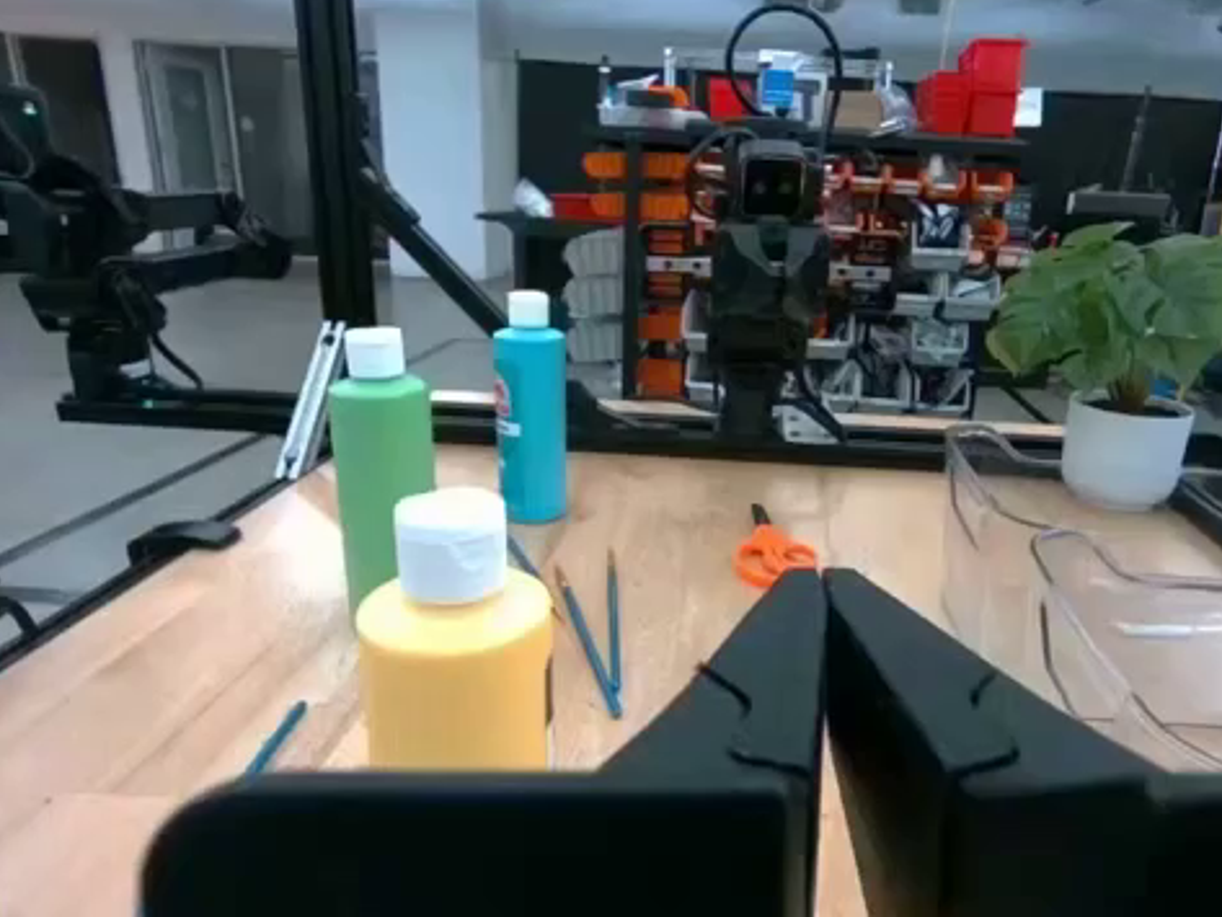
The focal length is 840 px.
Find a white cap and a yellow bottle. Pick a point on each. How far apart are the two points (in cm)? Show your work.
White cap: at (448, 520), depth ≈ 21.2 cm
Yellow bottle: at (453, 621), depth ≈ 21.0 cm
Offset in the image plane ≈ 2.5 cm
Depth offset = 21.2 − 21.0 = 0.2 cm
Straight-line distance = √(offset in the image plane² + depth offset²) = √(2.5² + 0.2²) = 2.5 cm
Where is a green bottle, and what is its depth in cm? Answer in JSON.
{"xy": [383, 399], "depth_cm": 41.3}
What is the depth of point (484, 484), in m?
0.682
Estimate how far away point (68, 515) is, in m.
2.569
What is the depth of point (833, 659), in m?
0.085
